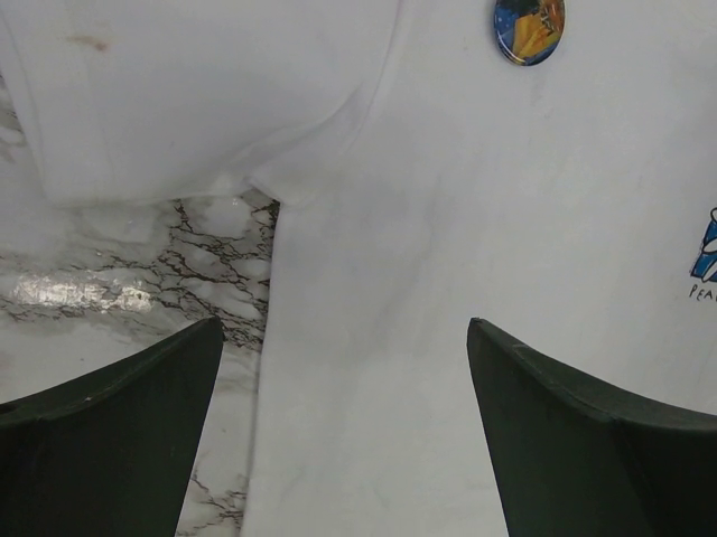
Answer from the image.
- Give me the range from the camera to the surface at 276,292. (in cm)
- 22.5 cm.
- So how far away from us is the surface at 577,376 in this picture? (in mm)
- 94 mm.
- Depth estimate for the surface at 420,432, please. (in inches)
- 11.2 in.
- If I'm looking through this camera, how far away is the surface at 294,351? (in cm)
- 23.8 cm.
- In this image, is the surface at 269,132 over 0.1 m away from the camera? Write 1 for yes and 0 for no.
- 1
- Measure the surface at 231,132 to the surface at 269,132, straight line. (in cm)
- 1.7 cm.
